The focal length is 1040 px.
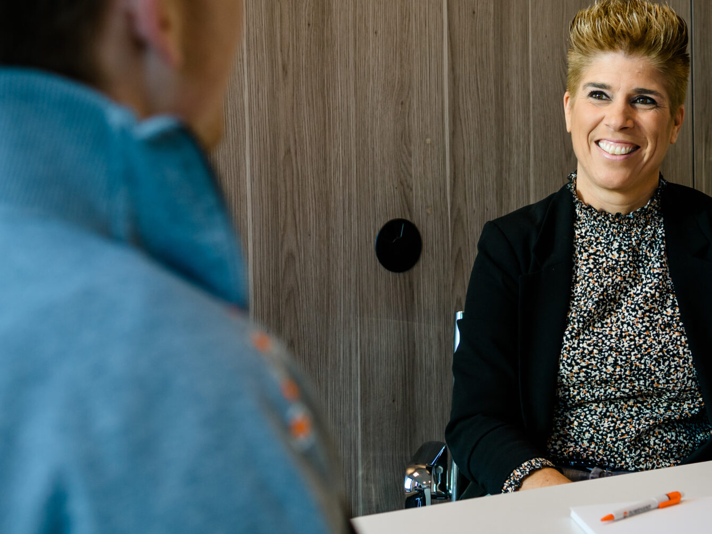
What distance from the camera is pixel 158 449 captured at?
39 cm

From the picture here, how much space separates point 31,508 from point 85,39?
217 mm

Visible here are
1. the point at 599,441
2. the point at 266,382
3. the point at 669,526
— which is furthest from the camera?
the point at 599,441

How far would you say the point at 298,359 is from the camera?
2.20 metres

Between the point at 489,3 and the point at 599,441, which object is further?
the point at 489,3

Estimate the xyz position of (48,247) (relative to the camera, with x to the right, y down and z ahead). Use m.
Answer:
(-0.13, -0.01, 0.44)

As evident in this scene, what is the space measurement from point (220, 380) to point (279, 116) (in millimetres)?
1793

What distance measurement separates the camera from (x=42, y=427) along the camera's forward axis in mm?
397

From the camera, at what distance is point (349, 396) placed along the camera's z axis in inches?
88.7

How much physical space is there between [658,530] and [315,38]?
4.64ft

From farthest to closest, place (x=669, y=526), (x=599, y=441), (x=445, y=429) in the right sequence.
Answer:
(x=445, y=429) → (x=599, y=441) → (x=669, y=526)

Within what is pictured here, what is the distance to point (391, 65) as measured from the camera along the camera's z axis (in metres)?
2.26

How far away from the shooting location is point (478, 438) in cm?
168

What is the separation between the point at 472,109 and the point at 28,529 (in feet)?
6.70

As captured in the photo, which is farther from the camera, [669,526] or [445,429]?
[445,429]

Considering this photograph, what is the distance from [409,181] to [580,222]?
0.51 m

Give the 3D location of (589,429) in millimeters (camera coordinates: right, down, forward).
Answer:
(397, 276, 1757)

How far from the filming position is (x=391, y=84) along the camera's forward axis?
2.26 m

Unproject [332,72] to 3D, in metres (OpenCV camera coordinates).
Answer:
(-0.05, -0.41, 2.20)

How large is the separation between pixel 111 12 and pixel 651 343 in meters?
1.47

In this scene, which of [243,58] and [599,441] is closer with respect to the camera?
[599,441]

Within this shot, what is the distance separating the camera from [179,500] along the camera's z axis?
392mm

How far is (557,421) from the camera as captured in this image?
5.85ft
